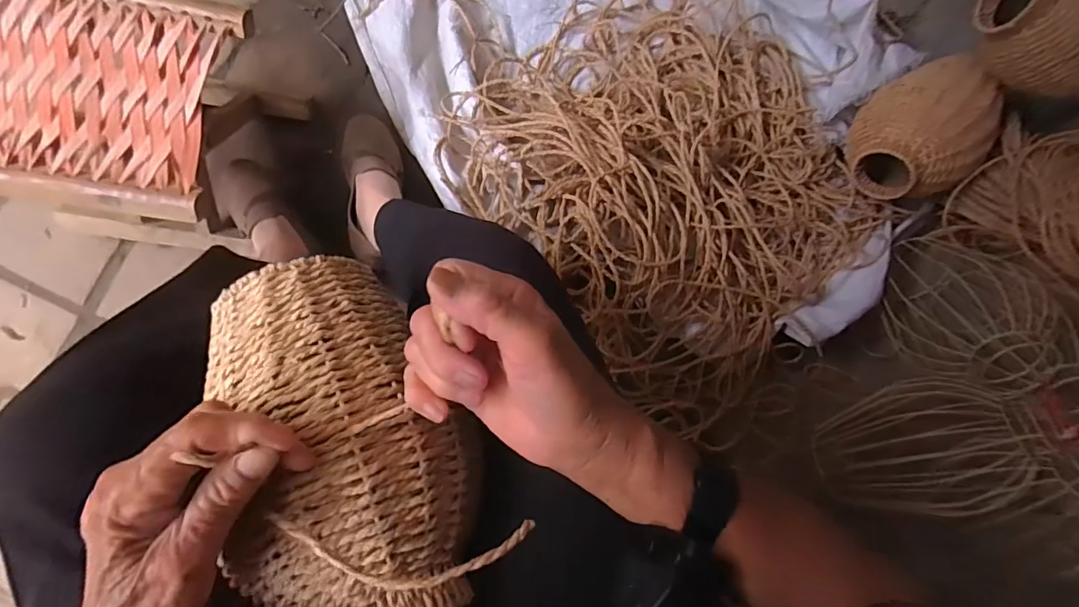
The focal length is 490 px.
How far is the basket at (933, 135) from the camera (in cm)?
73.1
